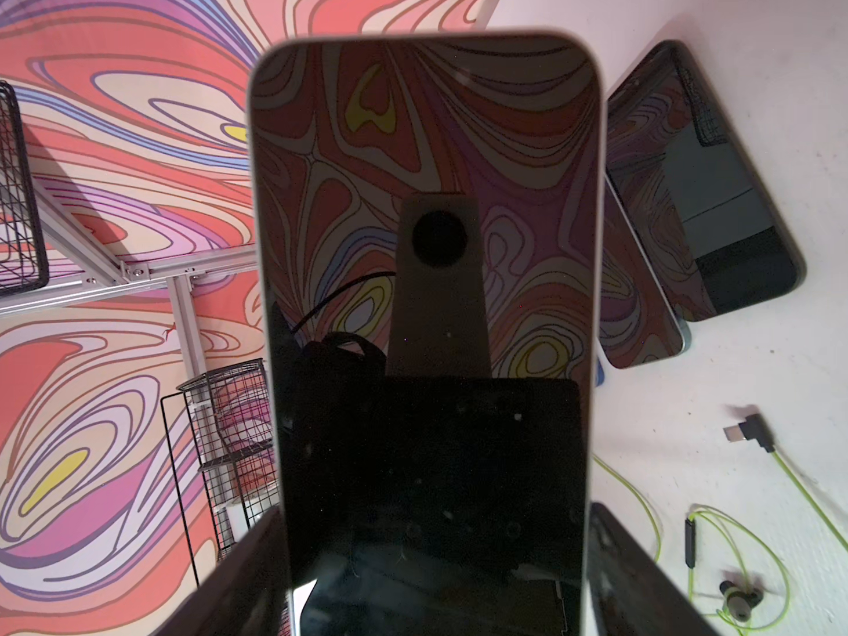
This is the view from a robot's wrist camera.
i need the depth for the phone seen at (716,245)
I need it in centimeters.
22.8 centimetres.
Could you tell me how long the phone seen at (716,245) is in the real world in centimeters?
15.1 centimetres.
